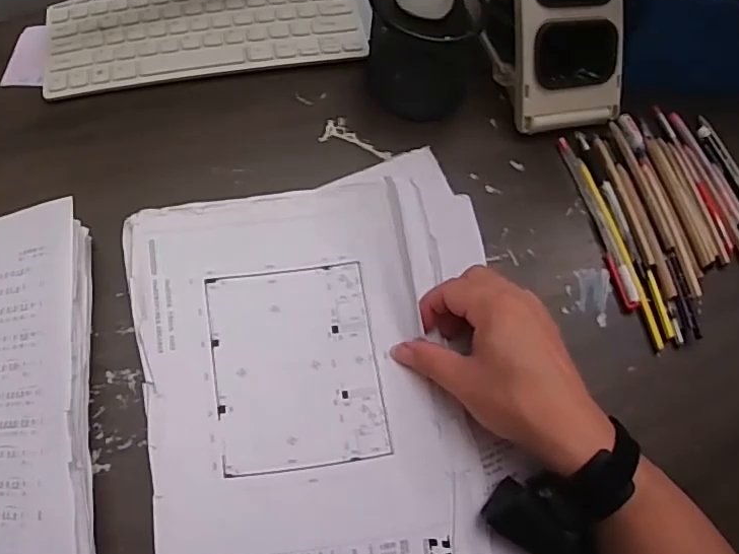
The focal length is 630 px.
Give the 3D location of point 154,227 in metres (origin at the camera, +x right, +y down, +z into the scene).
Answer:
(-0.146, -0.034, 0.404)

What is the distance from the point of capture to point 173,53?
481 millimetres

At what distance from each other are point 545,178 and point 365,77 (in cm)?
17.1

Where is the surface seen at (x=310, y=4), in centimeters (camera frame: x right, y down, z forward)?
(-4.0, -23.5, 50.7)

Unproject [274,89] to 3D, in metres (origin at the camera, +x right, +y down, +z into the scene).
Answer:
(-0.073, -0.152, 0.490)

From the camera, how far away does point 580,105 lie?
490mm

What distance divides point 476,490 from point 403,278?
0.486 feet

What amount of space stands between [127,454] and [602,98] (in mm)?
459

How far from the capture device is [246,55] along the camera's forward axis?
1.604 feet

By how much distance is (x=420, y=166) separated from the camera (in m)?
0.456

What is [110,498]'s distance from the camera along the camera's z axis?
1.156ft

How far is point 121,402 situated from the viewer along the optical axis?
383mm

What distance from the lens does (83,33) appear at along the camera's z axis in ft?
1.573

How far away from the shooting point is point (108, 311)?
0.401 meters

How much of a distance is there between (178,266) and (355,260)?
0.120 meters

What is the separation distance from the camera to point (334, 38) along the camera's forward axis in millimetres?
502

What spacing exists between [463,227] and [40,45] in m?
0.408
